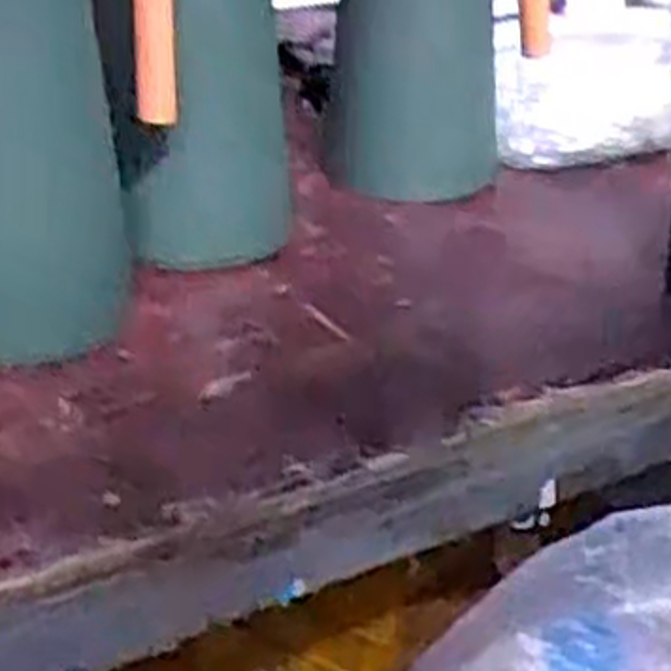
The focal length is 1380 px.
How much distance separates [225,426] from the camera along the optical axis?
0.74 meters

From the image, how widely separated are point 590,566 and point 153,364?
295 mm

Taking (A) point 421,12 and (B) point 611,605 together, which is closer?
(B) point 611,605

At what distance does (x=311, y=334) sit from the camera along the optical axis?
0.86 metres

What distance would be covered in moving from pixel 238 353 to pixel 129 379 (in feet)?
0.23

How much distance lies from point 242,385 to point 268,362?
0.05 meters

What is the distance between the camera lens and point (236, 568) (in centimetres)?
67.7

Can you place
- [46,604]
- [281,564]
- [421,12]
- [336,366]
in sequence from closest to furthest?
[46,604]
[281,564]
[336,366]
[421,12]

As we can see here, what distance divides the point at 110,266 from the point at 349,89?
609 mm

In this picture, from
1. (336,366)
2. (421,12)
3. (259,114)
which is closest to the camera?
(336,366)

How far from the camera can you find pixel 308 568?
69.4 centimetres

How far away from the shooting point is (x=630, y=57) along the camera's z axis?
1.09m

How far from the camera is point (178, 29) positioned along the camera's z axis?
85.8 cm

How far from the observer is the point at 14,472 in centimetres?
70.8

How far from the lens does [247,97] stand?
0.92 m

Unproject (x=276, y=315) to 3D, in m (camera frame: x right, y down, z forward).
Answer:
(-0.037, -0.012, 0.877)

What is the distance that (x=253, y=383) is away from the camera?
0.79 meters

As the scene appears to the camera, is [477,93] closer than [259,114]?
No

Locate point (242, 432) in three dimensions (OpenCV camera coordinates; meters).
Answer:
(-0.049, 0.051, 0.730)

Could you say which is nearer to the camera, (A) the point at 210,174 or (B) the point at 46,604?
(B) the point at 46,604

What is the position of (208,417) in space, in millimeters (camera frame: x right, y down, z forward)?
(-68, 44, 746)

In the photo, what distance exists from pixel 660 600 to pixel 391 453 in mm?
161

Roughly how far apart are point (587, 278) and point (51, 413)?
403 millimetres
